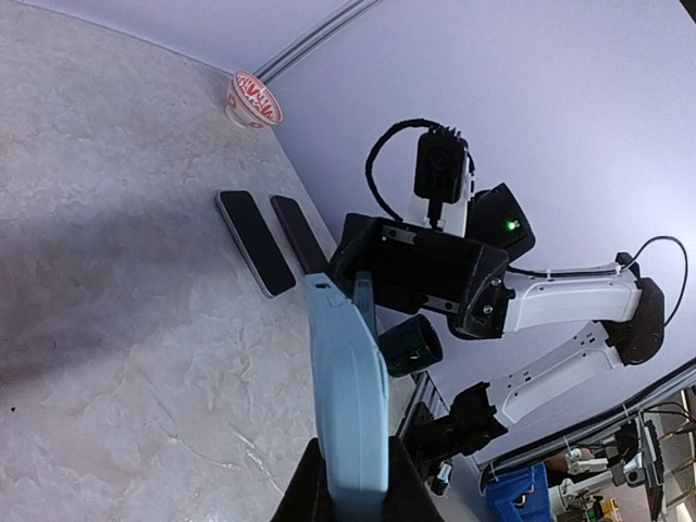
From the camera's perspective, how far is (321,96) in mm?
764

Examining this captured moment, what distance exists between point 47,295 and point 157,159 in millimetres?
224

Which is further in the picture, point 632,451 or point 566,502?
point 566,502

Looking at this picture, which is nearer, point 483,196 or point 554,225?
point 483,196

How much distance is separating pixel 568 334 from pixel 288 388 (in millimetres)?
566

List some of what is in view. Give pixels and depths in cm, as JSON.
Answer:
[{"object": "dark phone", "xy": [256, 243], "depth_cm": 46.8}]

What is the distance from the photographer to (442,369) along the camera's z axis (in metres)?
0.772

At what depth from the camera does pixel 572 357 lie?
0.464 m

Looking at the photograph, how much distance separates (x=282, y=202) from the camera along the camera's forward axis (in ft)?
1.939

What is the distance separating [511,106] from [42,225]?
2.394ft

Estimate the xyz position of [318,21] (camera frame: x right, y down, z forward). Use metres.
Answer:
(-0.066, -0.508, 0.701)

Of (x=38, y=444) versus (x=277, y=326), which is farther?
(x=277, y=326)

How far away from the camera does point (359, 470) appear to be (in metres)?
0.064

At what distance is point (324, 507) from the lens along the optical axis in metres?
0.061

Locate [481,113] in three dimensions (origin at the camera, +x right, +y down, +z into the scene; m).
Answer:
(0.250, -0.280, 0.662)

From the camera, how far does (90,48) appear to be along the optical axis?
34.9 centimetres

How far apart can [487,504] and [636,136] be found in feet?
2.686

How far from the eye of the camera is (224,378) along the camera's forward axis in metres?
0.328
